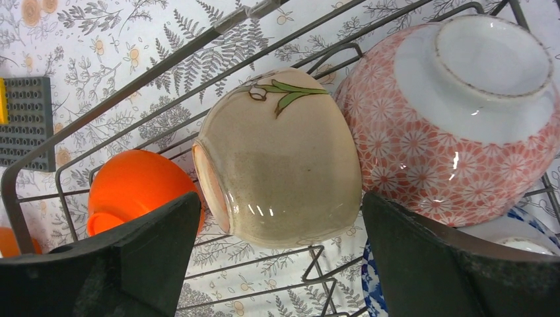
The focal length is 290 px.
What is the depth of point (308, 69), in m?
0.25
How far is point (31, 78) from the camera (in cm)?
37.8
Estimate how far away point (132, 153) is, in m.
0.25
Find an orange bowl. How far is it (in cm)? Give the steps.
Location: (140, 181)
Endpoints: (88, 200), (180, 167)
Size in the image = √((180 − 88)² + (200 − 167)²) = 98 px
Actual size ≈ 8.1 cm
Distance = focal length × actual size ÷ size in the image = 290 × 8.1 ÷ 98 = 24.0 cm
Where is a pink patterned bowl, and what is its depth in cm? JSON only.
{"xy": [446, 96], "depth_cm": 11.6}
